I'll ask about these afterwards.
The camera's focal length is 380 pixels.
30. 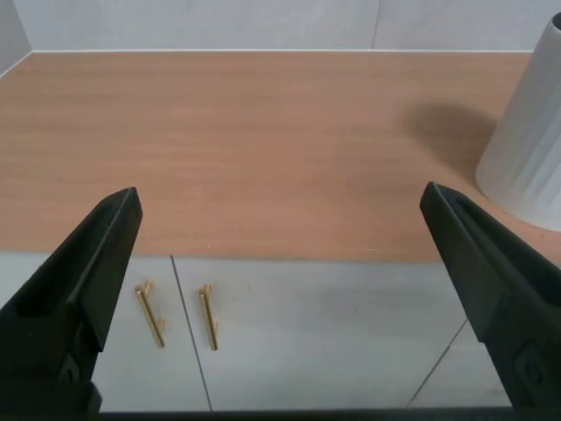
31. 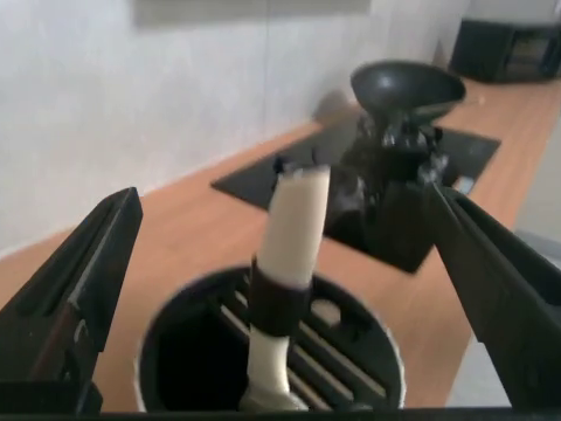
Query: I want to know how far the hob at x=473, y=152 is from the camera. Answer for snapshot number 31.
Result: The camera is 93.4 centimetres from the hob at x=473, y=152.
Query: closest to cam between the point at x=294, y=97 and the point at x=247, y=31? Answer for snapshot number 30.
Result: Going with the point at x=294, y=97.
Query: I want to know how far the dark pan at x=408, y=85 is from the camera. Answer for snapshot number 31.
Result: The depth is 102.8 centimetres.
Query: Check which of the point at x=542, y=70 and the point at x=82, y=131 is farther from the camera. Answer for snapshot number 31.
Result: I think the point at x=542, y=70.
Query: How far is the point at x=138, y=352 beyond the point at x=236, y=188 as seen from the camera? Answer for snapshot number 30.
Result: 13.7 centimetres.
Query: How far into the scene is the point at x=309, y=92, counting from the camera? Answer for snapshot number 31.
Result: Looks like 100.2 centimetres.
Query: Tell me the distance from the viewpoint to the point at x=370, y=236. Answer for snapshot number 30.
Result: I'd estimate 40.5 centimetres.
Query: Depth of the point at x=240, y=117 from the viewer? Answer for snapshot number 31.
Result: Depth: 83.0 centimetres.
